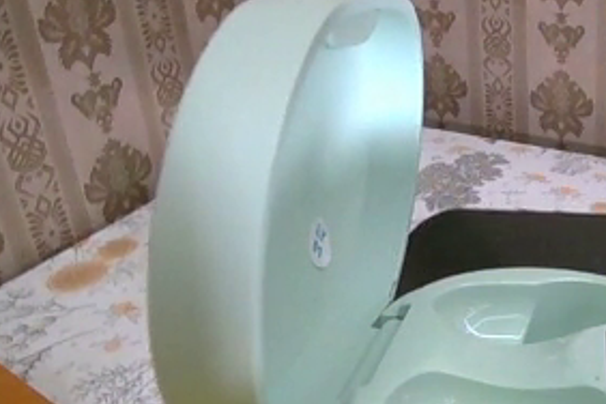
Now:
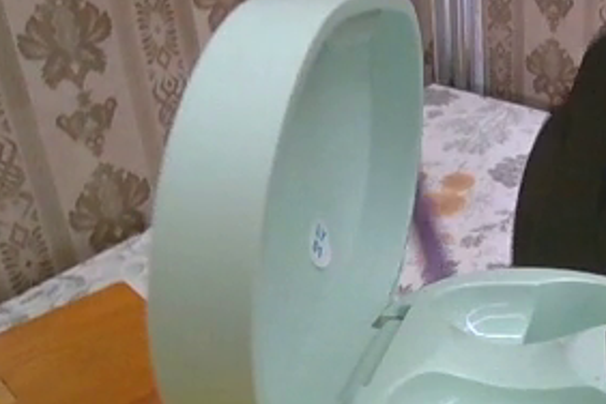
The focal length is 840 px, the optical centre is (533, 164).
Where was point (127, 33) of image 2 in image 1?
out of view
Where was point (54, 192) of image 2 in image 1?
out of view
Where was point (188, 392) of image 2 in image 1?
on the gripper
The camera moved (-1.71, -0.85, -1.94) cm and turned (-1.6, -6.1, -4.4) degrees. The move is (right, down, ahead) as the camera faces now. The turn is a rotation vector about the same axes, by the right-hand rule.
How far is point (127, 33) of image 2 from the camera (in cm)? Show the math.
Match in image 1: out of view, so can't triangulate
Depth ≈ 62.7 cm
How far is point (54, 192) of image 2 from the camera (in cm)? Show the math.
Match in image 1: out of view, so can't triangulate
Depth ≈ 60.5 cm
